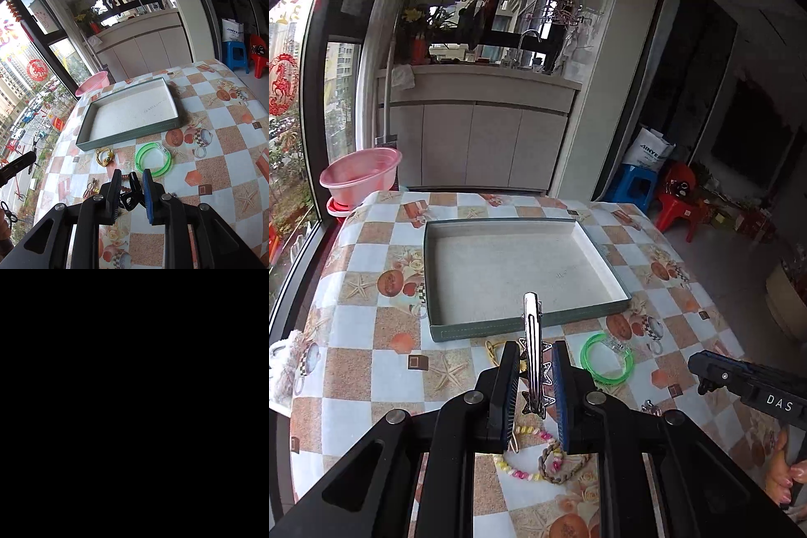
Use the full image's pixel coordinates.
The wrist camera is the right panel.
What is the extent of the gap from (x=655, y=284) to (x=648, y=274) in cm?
2.8

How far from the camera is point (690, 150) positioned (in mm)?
1942

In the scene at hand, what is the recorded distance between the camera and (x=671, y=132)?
1.753m

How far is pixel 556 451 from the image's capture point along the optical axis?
216 mm

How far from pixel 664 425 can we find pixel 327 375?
321 millimetres

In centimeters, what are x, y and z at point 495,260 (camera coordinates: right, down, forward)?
(-6.8, -1.4, 40.9)

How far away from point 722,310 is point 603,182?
47.81 inches

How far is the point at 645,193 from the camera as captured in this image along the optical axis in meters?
1.798

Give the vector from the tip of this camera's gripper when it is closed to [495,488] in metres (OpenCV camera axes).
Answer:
(-0.041, 0.172, 0.050)

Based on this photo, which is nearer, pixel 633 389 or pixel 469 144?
pixel 633 389

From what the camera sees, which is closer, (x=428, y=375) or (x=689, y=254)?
(x=428, y=375)

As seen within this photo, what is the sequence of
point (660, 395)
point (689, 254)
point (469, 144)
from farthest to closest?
point (689, 254) > point (469, 144) > point (660, 395)

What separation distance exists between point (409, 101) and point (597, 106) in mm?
1065

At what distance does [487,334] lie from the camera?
30.3cm

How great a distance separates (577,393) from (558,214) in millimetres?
519

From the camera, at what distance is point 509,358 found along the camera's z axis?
103 mm

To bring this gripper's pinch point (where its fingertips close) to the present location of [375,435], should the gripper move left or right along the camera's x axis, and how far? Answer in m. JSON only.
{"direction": "left", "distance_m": 0.047}

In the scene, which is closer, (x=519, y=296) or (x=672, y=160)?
(x=519, y=296)

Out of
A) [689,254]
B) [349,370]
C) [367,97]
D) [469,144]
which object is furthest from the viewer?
[689,254]

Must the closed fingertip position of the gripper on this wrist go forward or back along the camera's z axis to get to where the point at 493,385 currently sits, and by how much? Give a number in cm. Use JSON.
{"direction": "back", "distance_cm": 4.1}

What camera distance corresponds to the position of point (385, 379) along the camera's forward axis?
22.8 cm

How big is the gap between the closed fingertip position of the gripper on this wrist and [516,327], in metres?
0.189

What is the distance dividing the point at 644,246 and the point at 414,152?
1.402m

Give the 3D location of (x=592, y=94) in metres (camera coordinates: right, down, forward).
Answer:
(0.310, -0.994, 1.182)

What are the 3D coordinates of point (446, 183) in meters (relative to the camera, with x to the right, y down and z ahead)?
(-0.591, -0.563, 1.528)

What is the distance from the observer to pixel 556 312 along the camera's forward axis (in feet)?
1.047

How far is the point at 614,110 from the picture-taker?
50.07 inches
